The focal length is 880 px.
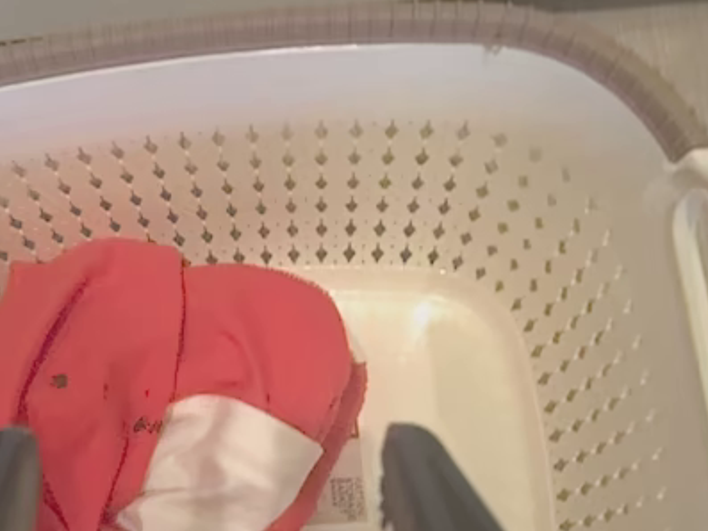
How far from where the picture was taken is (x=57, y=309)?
30.0 centimetres

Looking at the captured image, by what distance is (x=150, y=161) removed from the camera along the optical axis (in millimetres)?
317

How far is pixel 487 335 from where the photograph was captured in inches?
15.29

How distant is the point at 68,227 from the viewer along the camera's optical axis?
336mm

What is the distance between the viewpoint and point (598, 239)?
30.6 cm

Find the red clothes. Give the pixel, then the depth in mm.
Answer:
(102, 410), 281 mm

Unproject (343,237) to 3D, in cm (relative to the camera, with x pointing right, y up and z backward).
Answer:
(-0.5, 1.1, -37.5)

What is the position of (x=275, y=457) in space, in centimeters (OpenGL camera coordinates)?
(-2.5, -6.3, -28.4)

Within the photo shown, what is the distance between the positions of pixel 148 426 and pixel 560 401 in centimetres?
15.8

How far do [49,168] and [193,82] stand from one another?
0.065 m

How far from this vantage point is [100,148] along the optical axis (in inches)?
12.14

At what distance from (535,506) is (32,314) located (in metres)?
0.209

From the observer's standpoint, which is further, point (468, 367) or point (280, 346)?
point (468, 367)

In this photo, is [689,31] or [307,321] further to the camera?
[689,31]

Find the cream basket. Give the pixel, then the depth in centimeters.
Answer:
(243, 180), 33.4 centimeters

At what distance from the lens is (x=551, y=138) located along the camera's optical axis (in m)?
0.300

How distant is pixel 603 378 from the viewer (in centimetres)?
31.6

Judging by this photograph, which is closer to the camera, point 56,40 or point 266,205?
point 56,40

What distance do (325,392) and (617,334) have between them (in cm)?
9.9
